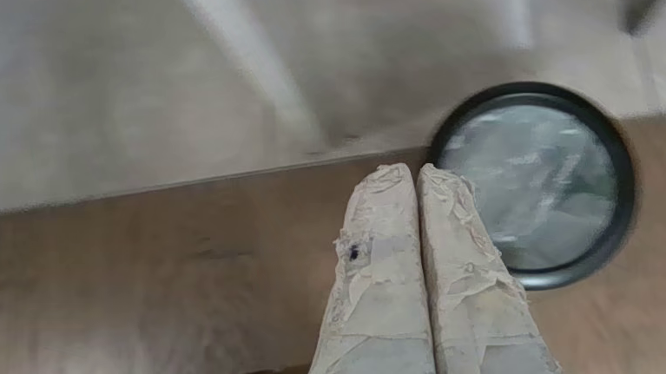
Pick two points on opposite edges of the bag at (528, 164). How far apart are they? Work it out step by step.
Real span ≈ 16.8 cm
Endpoints: (495, 112), (585, 252)
Apparent span = √((585 - 495)² + (252 - 112)²) = 166 px
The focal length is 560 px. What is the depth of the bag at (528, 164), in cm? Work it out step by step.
Depth = focal length · real span / apparent span = 560 · 16.8 / 166 = 56.7 cm
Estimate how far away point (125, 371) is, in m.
0.902
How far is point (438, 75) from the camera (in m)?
0.930
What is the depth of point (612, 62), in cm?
90.1
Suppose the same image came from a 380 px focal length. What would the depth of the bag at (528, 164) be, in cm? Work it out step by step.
Depth = focal length · real span / apparent span = 380 · 16.8 / 166 = 38.5 cm
